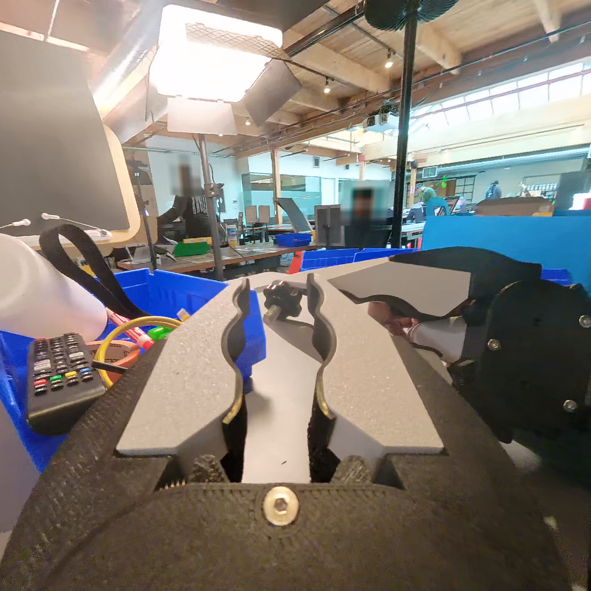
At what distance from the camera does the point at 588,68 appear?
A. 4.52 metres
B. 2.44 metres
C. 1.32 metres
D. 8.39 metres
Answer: A.
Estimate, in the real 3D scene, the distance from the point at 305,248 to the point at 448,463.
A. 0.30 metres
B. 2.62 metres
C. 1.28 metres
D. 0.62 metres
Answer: B.
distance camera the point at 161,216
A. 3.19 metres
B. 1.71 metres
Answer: A.
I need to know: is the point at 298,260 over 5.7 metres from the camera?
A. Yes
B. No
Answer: B.
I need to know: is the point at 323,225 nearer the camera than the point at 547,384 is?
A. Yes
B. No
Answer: B.
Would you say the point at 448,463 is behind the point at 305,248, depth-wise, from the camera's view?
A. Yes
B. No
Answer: B.
